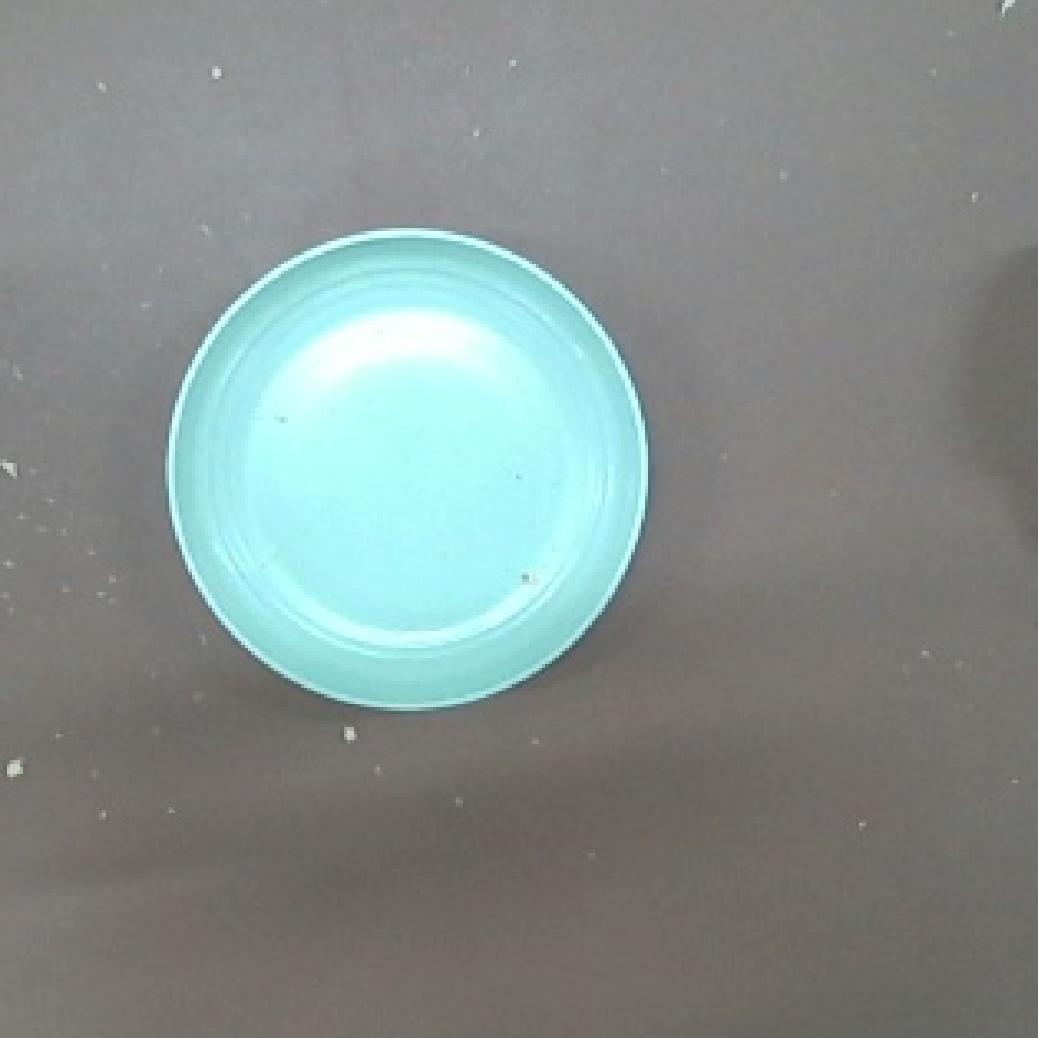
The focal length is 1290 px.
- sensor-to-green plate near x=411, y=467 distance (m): 0.55
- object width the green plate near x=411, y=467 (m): 0.20
